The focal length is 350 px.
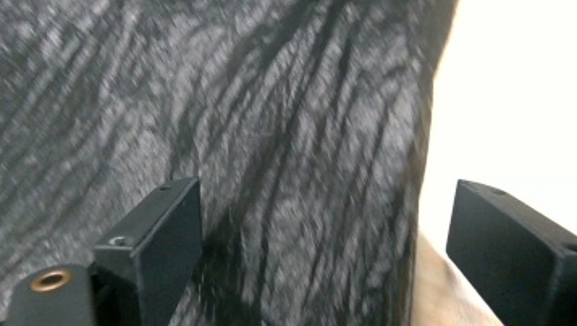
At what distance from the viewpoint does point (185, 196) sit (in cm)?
8.2

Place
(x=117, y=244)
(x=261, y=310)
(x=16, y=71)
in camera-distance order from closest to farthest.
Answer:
(x=117, y=244), (x=261, y=310), (x=16, y=71)

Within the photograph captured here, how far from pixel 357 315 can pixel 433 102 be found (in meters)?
0.084

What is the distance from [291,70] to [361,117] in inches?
1.29

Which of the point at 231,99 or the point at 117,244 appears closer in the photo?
the point at 117,244

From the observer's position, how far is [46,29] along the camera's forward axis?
15.2 centimetres

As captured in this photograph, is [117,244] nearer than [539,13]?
Yes

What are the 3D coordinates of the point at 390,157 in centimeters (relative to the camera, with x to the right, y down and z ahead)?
(3.6, -0.2, 12.3)

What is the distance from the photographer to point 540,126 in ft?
0.431

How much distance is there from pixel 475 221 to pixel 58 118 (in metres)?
0.148

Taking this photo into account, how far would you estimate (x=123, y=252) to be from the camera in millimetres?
62

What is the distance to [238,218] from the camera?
12.1 cm

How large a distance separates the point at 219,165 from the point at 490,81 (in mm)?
111

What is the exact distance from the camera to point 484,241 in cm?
8.2

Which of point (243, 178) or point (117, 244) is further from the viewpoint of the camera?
point (243, 178)

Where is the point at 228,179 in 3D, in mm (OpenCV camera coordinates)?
(-22, 6, 127)

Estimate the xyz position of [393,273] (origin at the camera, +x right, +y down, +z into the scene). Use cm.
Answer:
(3.5, 3.7, 11.5)

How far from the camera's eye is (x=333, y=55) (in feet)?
0.456

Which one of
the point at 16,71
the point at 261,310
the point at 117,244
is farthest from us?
the point at 16,71

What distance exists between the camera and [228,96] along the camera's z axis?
0.446 ft

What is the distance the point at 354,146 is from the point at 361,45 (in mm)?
43

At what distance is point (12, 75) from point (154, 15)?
62 mm

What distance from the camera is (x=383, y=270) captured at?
115 millimetres
